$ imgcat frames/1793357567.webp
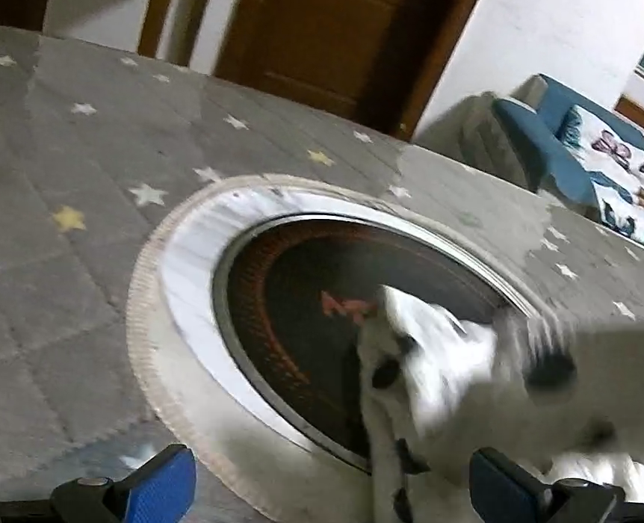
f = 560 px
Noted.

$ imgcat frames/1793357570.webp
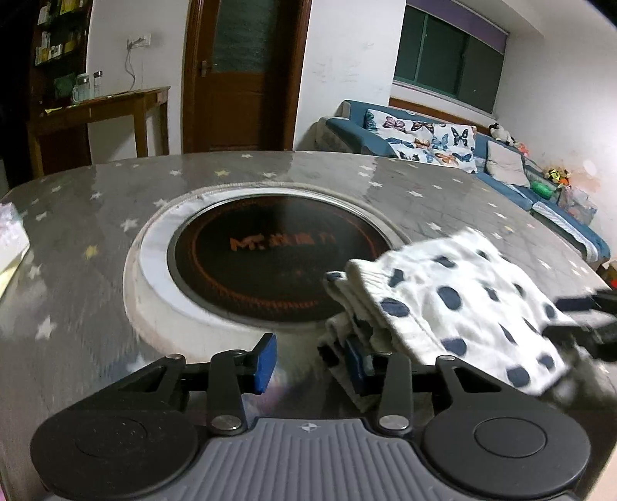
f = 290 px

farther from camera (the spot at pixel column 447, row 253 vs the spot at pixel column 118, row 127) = The spot at pixel column 118, row 127.
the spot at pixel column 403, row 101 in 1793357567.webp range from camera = 241.0 centimetres.
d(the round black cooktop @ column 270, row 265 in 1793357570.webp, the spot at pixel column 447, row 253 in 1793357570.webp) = 16.1 centimetres.
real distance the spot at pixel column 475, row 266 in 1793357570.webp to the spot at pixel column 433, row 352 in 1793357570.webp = 14.0 centimetres.
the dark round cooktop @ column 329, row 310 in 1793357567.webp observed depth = 31.9 centimetres.
